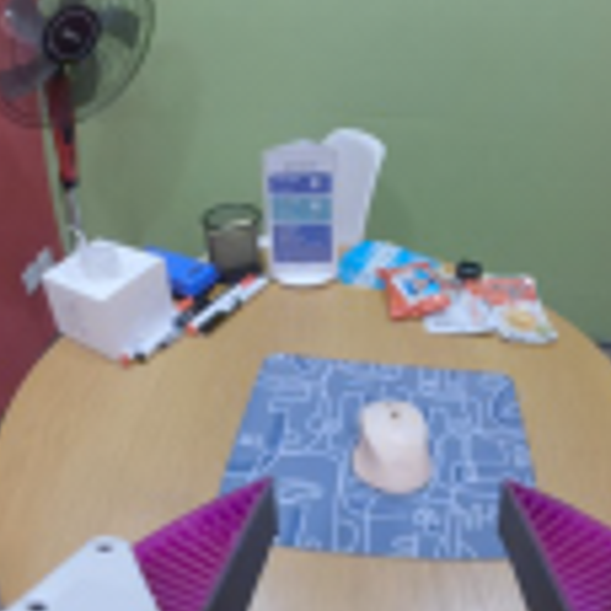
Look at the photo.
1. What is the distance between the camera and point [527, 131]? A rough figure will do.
1.2 m
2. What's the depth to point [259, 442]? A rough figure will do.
0.5 m
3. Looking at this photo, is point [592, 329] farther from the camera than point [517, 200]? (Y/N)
Y
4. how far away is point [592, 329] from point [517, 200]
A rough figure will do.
0.7 m
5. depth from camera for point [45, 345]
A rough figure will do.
1.6 m
